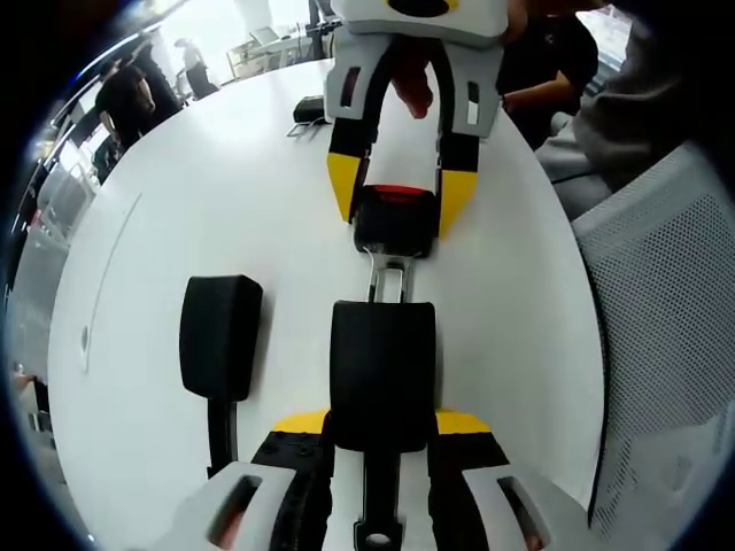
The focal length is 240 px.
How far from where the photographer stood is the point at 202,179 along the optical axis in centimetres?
19.6

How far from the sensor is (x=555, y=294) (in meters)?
0.14

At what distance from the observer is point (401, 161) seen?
0.607ft

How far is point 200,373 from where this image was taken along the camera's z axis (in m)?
0.11

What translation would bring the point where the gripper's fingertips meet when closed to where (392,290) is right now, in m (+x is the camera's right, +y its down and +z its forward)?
(0.005, -0.059, 0.029)

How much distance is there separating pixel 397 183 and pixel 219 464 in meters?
0.24

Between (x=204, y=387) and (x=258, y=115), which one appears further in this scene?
(x=258, y=115)

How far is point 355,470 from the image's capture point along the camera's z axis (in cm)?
10.9

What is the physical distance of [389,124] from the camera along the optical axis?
0.21 metres

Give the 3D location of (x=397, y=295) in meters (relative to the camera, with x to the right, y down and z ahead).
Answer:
(0.012, 0.002, 0.144)

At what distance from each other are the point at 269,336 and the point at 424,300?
9.7 cm

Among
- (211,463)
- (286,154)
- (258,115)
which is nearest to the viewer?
(211,463)

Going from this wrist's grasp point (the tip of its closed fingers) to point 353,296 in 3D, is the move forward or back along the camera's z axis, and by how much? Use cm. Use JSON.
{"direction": "forward", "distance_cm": 2.9}

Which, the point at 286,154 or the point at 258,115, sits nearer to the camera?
the point at 286,154

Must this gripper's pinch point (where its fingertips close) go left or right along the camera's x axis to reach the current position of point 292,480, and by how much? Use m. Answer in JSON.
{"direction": "left", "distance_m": 0.028}

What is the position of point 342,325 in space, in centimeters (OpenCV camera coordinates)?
(-1.6, 1.5, 10.7)

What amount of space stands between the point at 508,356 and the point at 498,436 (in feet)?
0.16

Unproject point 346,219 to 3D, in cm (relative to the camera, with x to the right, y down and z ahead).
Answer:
(-2.2, -4.9, 15.9)

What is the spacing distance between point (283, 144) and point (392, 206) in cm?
16.1

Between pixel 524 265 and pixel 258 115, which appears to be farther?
pixel 258 115

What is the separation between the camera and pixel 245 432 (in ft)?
0.38

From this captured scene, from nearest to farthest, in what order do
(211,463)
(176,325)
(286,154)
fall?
(211,463)
(176,325)
(286,154)

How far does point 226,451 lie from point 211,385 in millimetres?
47

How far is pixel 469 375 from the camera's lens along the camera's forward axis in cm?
12.6

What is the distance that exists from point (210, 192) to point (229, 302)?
0.506 ft

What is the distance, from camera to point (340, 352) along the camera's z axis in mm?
102

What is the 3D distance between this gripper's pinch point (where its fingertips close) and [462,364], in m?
0.05
